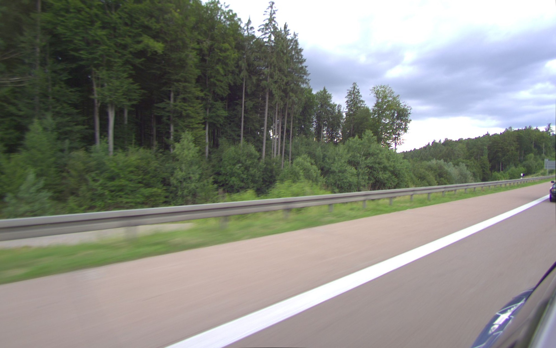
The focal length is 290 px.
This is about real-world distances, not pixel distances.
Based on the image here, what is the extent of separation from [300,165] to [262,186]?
7.88 metres

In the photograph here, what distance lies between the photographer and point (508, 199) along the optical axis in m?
14.9

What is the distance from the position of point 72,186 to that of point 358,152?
48430mm

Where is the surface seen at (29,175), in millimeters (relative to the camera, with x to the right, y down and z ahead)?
(-20841, 431, 24507)

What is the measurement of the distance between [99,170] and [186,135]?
10408mm

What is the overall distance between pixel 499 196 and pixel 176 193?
1254 inches

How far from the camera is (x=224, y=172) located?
4400 cm

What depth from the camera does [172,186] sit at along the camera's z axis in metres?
36.2

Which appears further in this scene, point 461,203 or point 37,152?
point 37,152

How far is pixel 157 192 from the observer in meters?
33.6

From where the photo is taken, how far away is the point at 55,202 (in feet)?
94.9

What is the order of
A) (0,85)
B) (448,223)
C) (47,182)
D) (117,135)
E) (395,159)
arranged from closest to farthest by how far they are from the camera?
(448,223) → (47,182) → (0,85) → (117,135) → (395,159)

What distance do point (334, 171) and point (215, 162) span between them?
2581cm

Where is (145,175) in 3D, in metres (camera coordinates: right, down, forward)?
(-15.57, 0.54, 34.65)

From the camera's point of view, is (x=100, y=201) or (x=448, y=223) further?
(x=100, y=201)

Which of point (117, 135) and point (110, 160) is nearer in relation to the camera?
point (110, 160)

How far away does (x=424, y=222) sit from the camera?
325 inches

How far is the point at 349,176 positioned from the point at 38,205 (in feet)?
147

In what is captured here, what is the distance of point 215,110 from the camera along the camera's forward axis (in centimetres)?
5045

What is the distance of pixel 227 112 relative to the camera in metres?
56.3

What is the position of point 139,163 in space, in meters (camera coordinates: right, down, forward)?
(-15.65, -0.83, 33.35)

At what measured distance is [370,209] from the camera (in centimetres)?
1047

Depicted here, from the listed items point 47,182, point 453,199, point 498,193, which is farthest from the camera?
point 47,182
